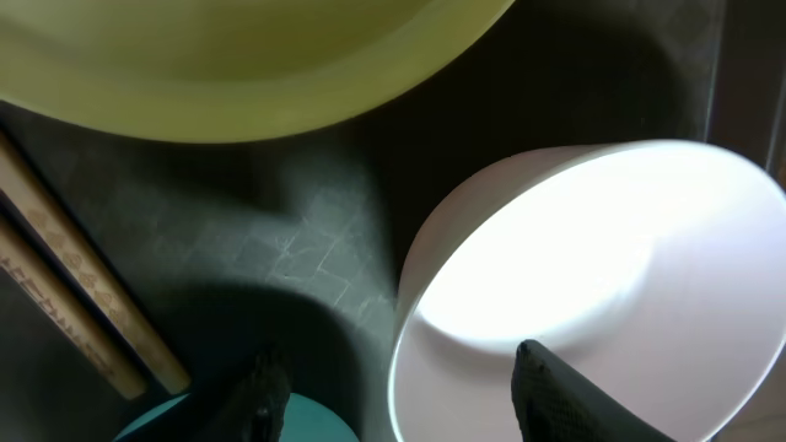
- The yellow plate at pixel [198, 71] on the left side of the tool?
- Yes.
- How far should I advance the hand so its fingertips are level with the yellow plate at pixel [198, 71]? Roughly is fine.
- Roughly 4 cm.
